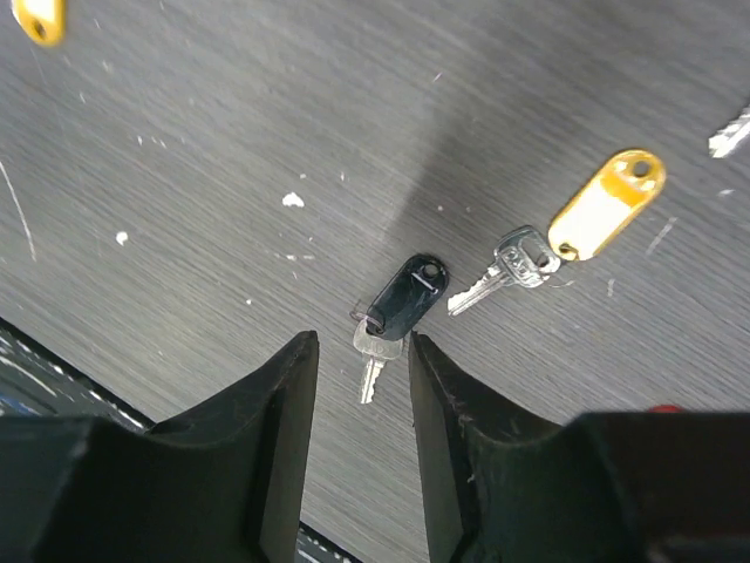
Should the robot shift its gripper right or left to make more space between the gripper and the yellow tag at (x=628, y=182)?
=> left
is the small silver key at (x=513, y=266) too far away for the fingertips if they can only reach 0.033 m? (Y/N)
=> Y
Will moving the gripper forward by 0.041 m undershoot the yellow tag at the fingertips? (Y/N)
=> Y
